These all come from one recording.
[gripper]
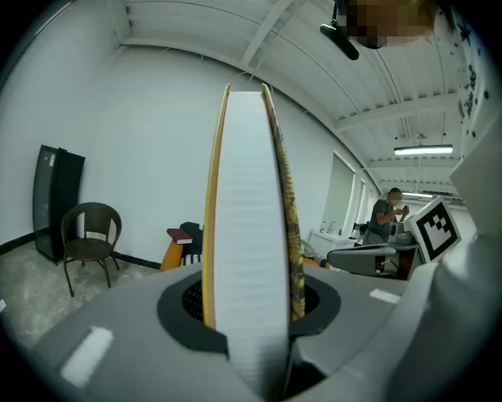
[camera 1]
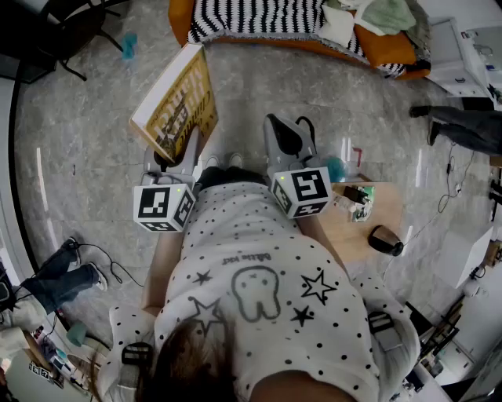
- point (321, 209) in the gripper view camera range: 2042mm
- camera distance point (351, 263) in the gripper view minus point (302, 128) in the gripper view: -1568mm
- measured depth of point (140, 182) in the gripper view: 953mm
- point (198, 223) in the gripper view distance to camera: 1236mm
